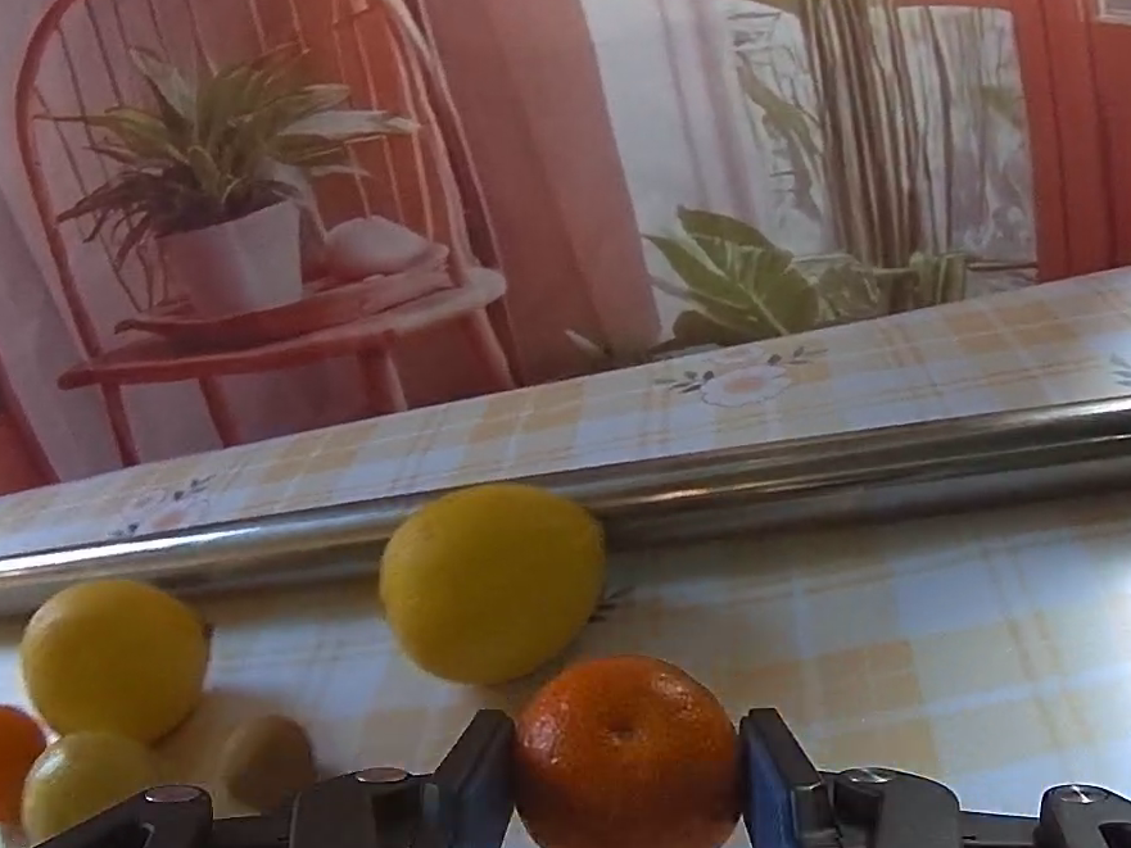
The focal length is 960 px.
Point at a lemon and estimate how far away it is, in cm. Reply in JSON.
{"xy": [489, 575], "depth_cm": 24.5}
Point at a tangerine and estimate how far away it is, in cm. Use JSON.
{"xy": [624, 748], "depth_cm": 12.9}
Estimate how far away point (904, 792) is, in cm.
9.6
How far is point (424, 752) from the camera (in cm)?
25.4
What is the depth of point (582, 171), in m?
0.656
